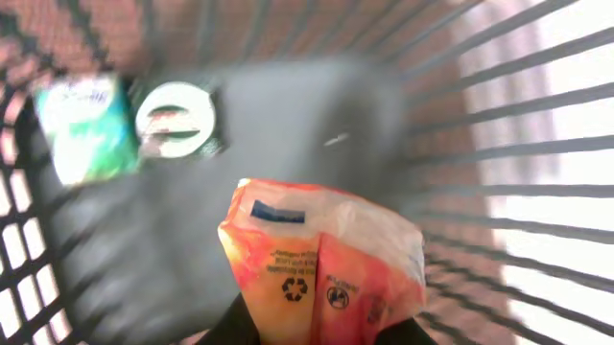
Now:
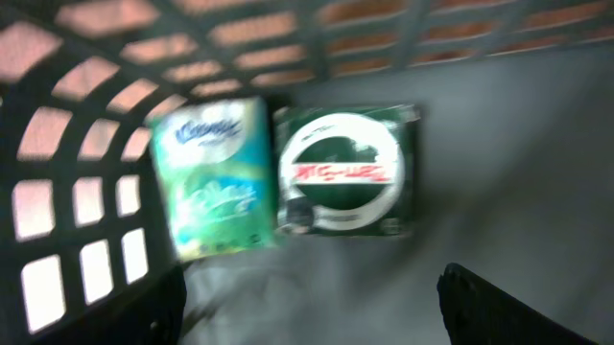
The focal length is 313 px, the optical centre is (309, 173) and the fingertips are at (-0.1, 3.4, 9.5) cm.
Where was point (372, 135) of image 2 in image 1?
[195, 98]
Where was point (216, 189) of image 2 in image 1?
[91, 134]
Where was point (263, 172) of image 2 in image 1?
[124, 122]
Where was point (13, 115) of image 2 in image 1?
out of view
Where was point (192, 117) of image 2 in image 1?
[68, 88]
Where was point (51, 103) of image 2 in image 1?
out of view
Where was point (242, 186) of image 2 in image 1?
[110, 131]
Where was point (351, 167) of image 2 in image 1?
[183, 117]
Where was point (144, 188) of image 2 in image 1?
[18, 144]
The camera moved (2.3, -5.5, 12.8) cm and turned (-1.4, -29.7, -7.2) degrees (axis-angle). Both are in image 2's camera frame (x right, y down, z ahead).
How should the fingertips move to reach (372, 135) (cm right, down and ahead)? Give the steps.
Match in image 1: (195, 98)
Lens distortion: small
With the camera's turn undone = (195, 98) rotated by (1.4, 29.7, 7.2) degrees = (372, 90)
Shift in y = 90 - 135 = -45 px
Pixels from centre = 90 - 173 = -83 px
Depth = (focal length × move down - pixels from centre × move ahead) / shift = (313 × (-5.5) - (-83) × 12.8) / (-45) = (-1721.5 - (-1062.4)) / (-45) = -659.1 / (-45) = 14.6 cm
Right of the camera = (x - centre x) × depth / focal length = (372 - 309) × 14.6 / 313 = 2.9 cm
Down from the camera = (y - centre y) × depth / focal length = (135 - 173) × 14.6 / 313 = -1.8 cm
Offset = (right, down, depth) - fingertips = (2.9, -1.8, 14.6) - (-0.1, 3.4, 9.5) = (3.0, -5.2, 5.1) cm
Between the fingers? no
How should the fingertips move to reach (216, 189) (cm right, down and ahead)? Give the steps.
Match in image 1: (91, 134)
Lens distortion: small
With the camera's turn undone = (91, 134) rotated by (1.4, 29.7, 7.2) degrees = (286, 120)
Shift in x = 286 - 216 = 70 px
Pixels from centre = 286 - 309 = -23 px
Depth = (focal length × move right - pixels from centre × move ahead) / shift = (313 × 2.3 - (-23) × 12.8) / 70 = (719.9 - (-294.4)) / 70 = 1014.3 / 70 = 14.5 cm
Right of the camera = (x - centre x) × depth / focal length = (216 - 309) × 14.5 / 313 = -4.3 cm
Down from the camera = (y - centre y) × depth / focal length = (189 - 173) × 14.5 / 313 = 0.7 cm
Offset = (right, down, depth) - fingertips = (-4.3, 0.7, 14.5) - (-0.1, 3.4, 9.5) = (-4.2, -2.7, 5.0) cm
Between the fingers? no
